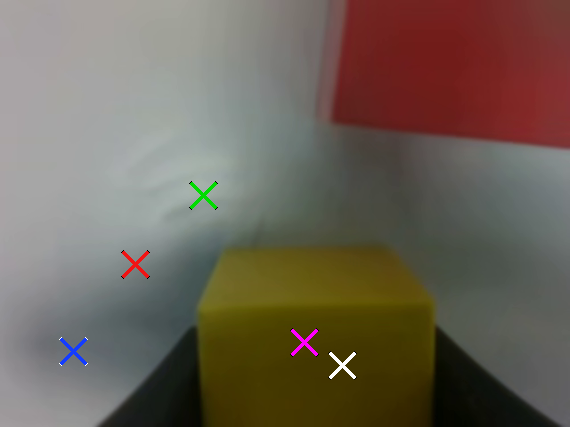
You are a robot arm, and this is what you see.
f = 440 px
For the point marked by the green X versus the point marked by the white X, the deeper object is the point marked by the green X.
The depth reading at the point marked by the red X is 138 millimeters.
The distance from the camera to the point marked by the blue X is 142 millimeters.
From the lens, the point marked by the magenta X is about 83 millimeters away.
